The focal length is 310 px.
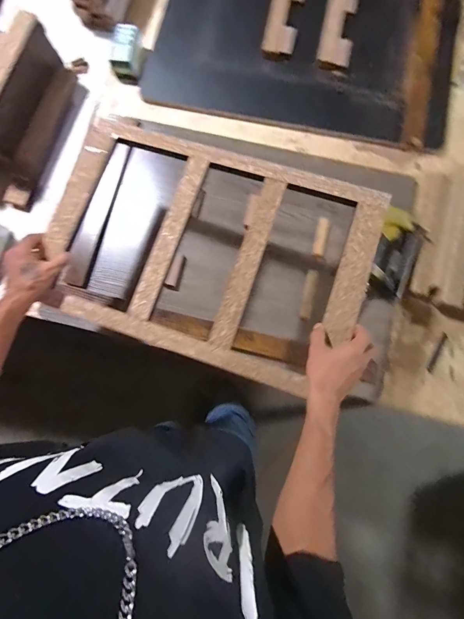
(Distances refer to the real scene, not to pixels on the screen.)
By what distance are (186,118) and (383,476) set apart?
6.582ft

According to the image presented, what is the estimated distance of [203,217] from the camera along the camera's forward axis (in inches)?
29.08

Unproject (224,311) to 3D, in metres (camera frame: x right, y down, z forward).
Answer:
(-0.013, 0.003, 0.518)

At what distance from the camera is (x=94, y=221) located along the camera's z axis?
712 mm

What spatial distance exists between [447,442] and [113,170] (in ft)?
6.42

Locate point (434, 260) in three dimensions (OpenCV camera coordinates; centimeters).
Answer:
(46.8, -11.2, 71.0)

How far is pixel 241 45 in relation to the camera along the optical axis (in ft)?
2.73

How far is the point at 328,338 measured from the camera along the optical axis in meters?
0.49

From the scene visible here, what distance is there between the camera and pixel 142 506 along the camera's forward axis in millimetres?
252

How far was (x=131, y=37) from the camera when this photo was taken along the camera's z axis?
784mm

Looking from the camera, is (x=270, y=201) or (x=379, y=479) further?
(x=379, y=479)

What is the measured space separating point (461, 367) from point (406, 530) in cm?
132.6

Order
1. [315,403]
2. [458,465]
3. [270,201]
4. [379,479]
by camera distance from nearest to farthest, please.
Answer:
[315,403]
[270,201]
[458,465]
[379,479]

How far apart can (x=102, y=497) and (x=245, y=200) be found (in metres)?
0.66

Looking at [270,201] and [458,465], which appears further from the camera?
[458,465]

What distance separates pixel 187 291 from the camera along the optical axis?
0.72 m

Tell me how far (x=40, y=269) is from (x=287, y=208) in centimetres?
52.7

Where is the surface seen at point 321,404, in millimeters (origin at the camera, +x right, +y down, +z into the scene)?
(122, 129, 417)

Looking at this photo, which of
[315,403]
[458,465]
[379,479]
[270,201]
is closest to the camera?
[315,403]

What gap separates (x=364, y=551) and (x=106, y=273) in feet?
6.27

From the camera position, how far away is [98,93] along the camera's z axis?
0.81 metres

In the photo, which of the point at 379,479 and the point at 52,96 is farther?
the point at 379,479

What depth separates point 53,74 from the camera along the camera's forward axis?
2.583ft
